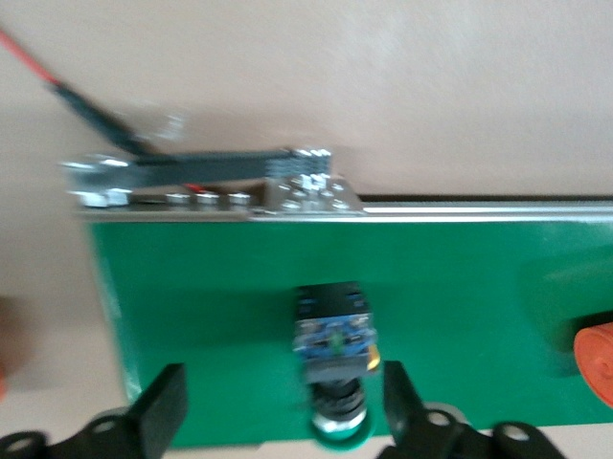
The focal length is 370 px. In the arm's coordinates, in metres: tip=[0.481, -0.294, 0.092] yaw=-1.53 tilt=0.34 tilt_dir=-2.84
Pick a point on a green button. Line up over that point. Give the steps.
Green button: at (330, 335)
Going straight down, the gripper lands at: (283, 321)
Offset right in the image ≈ 0.022 m
Offset up in the image ≈ 0.006 m, after correcting for the viewing angle (in raw pixels, the point is below the landing spot)
Image right, in the arm's axes = (cos(yaw), sin(yaw)) = (cos(-1.53), sin(-1.53)) = (0.041, -0.999)
Image up, in the arm's axes = (-sin(yaw), cos(yaw)) = (0.999, 0.041)
Move = offset right × image right + offset up × image up = 0.022 × (0.041, -0.999) + 0.006 × (0.999, 0.041) = (0.007, -0.022) m
Goal = tip + move = (0.481, -0.294) + (0.007, -0.022) = (0.488, -0.316) m
Length of the move = √(0.007² + (-0.022)²) = 0.023 m
Lined up already (within 0.02 m)? 0.023 ≥ 0.02, so no
